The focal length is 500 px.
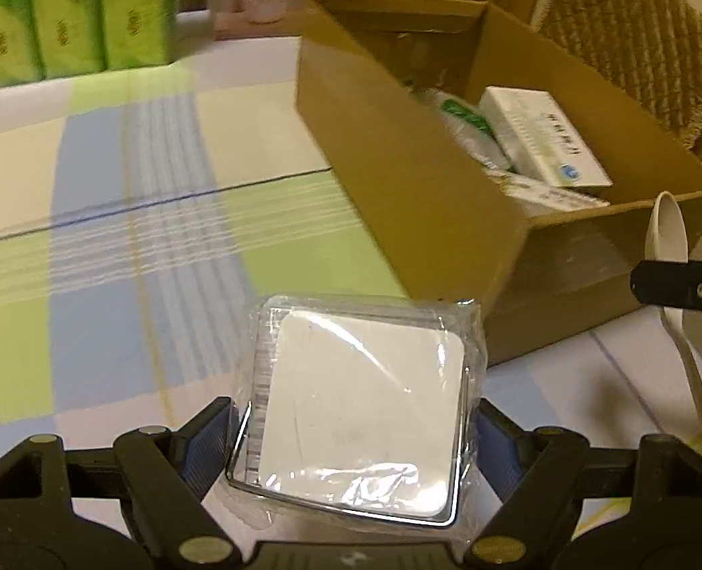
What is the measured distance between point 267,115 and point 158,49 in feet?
0.600

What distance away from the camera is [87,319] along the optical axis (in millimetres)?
298

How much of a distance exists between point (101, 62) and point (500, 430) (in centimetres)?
59.9

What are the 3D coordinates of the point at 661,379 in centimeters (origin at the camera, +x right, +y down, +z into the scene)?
(23.4, 7.1, 32.1)

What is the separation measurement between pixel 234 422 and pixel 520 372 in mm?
231

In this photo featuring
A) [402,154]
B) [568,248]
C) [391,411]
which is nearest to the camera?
[391,411]

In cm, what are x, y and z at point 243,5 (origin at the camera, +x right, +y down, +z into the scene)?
(-14.0, -36.3, 56.9)

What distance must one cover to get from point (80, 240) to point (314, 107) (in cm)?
23.5

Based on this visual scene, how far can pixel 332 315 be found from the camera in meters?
0.142

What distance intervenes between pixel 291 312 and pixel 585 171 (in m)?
0.322

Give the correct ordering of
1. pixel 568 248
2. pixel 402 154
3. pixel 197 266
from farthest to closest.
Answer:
pixel 197 266, pixel 402 154, pixel 568 248

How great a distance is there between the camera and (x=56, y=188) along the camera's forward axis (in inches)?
14.79

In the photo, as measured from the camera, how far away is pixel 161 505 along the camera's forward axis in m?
0.070

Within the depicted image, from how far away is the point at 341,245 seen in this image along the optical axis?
0.374 m

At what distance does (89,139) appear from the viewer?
426 mm

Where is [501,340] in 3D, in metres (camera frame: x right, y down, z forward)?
(0.089, 0.032, 0.286)

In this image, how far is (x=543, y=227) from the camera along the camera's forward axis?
0.704ft

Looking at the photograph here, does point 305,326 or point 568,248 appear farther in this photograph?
point 568,248

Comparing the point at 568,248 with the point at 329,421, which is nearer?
the point at 329,421

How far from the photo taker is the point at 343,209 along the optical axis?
402 millimetres

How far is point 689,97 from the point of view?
24.11 inches

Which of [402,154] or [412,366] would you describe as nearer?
[412,366]

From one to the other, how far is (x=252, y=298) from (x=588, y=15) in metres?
0.827
